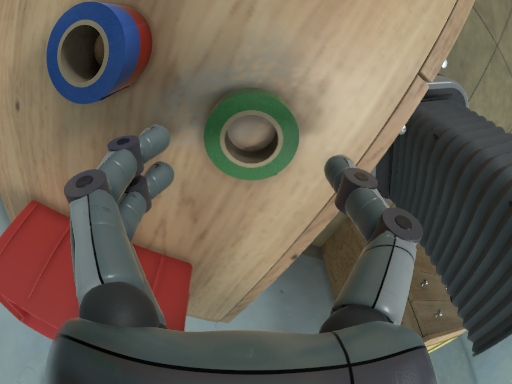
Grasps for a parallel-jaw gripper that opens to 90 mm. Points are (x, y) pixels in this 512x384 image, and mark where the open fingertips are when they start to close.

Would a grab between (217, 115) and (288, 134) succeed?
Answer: No

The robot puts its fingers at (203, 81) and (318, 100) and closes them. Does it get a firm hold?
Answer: No

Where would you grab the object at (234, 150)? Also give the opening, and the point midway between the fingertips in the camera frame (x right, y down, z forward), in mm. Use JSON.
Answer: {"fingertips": [[191, 134], [310, 132]], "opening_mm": 85, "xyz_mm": [-3, -42, 157]}

